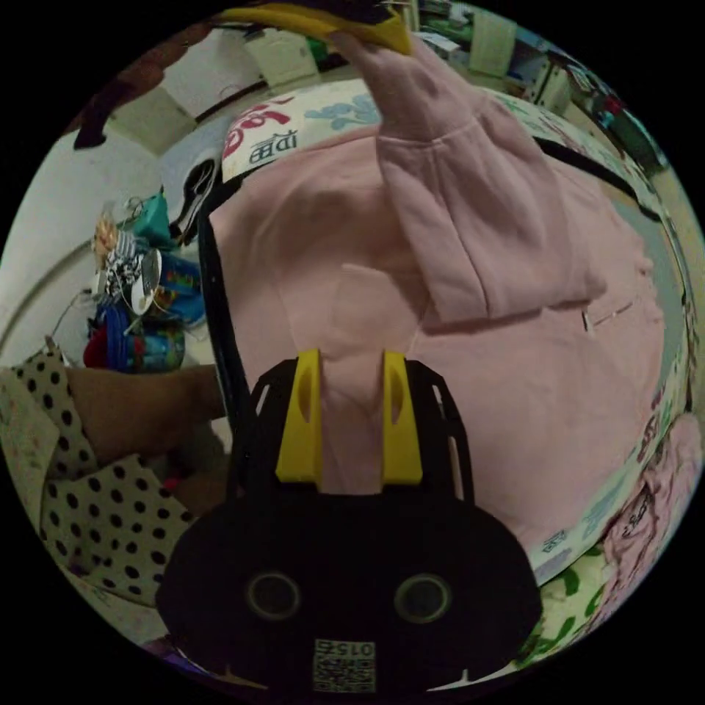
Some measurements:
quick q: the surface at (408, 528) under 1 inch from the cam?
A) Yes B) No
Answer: B
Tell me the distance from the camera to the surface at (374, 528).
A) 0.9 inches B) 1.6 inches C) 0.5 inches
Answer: B
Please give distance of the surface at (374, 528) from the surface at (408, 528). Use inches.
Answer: 0.3 inches.
